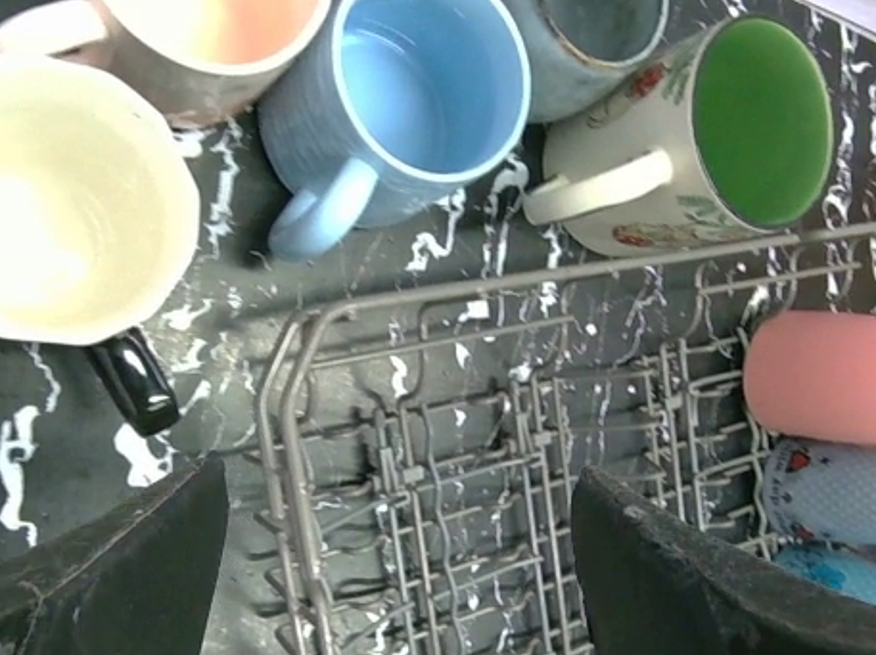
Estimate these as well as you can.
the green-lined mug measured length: 0.142 m
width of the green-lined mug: 0.090 m
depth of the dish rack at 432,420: 0.400 m
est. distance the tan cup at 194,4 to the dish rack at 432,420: 0.228 m
